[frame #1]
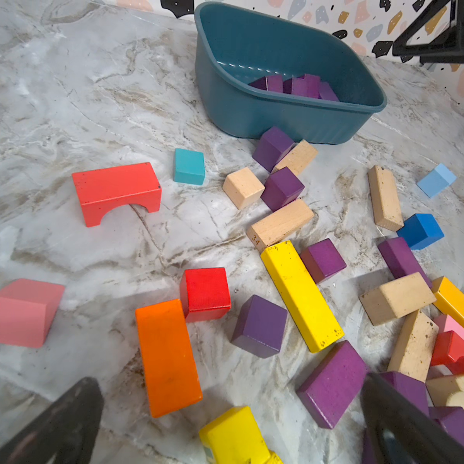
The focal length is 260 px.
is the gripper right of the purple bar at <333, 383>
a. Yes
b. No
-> b.
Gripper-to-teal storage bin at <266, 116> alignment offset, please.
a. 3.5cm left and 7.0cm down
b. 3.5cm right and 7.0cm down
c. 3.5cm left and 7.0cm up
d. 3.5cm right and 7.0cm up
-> d.
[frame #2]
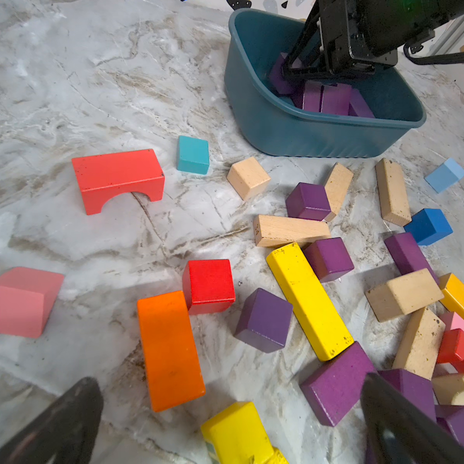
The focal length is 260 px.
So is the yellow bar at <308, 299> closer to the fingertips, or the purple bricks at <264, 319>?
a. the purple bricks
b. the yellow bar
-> a.
